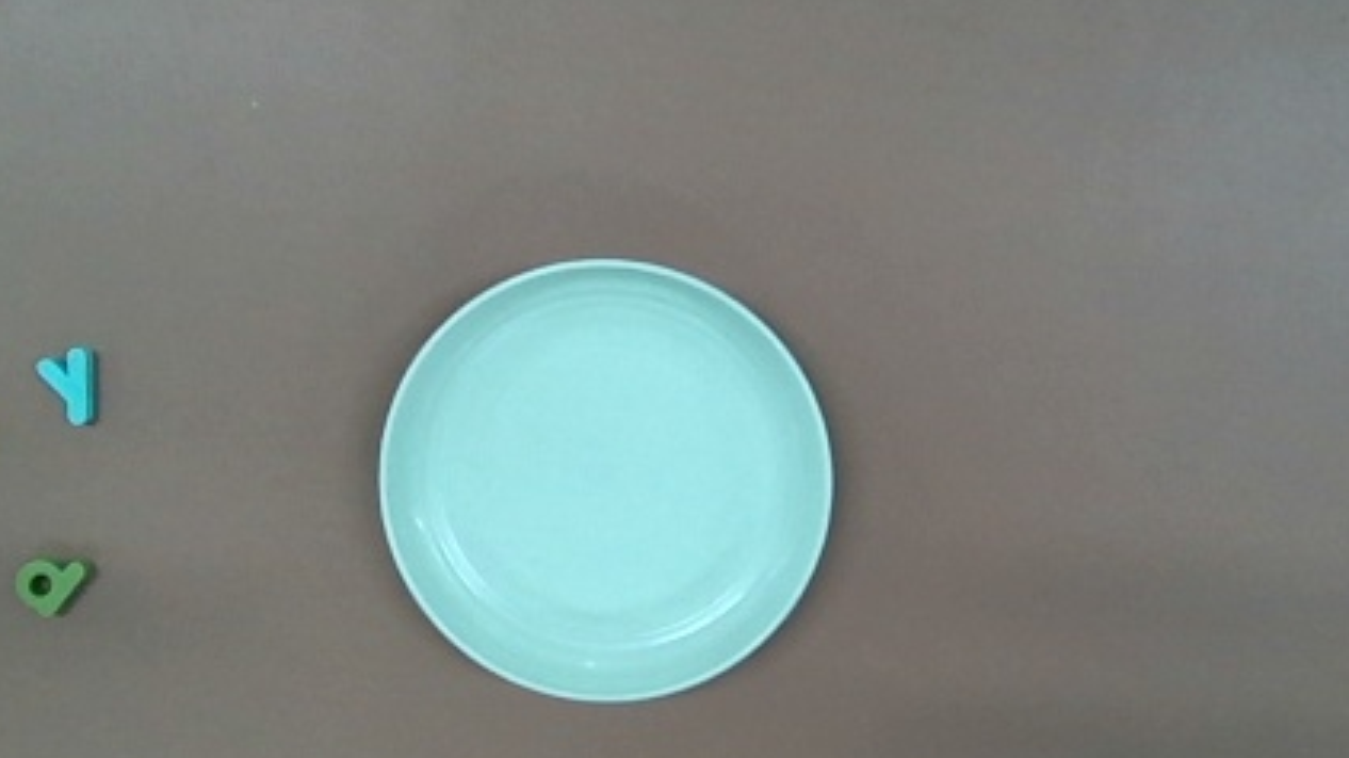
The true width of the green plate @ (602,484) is 19.9 cm.
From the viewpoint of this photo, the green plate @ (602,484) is 56.3 cm away.
